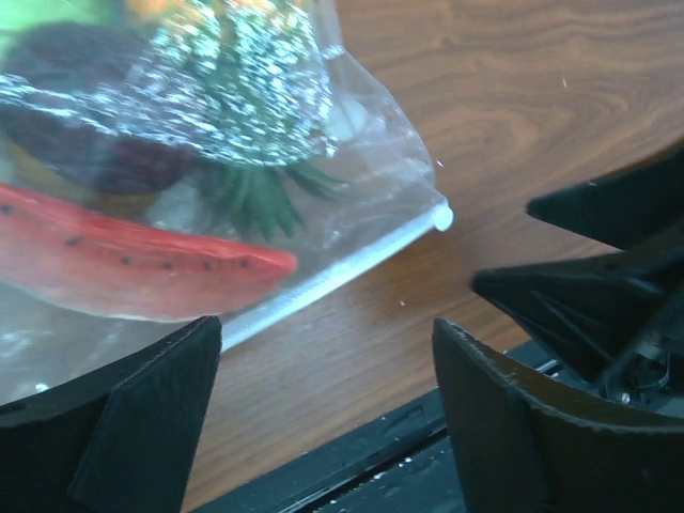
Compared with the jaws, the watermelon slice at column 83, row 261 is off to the left.
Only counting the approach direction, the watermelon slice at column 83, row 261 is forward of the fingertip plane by 1.6 in.
